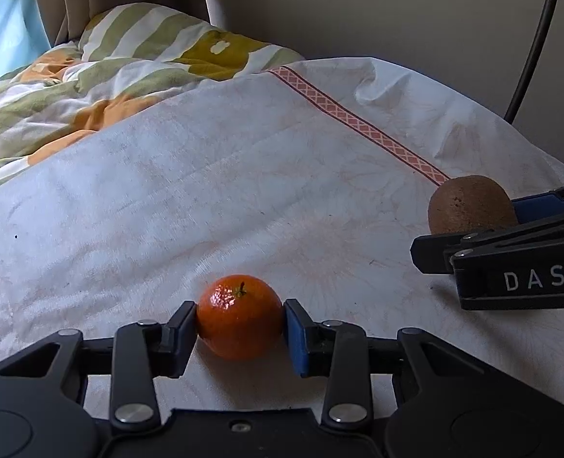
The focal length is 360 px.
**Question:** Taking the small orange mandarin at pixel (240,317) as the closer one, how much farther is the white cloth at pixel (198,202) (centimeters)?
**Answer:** 8.8

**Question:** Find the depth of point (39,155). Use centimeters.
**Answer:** 52.7

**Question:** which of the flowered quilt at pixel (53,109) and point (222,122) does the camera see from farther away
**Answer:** flowered quilt at pixel (53,109)

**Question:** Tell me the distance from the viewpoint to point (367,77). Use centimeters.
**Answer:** 30.2

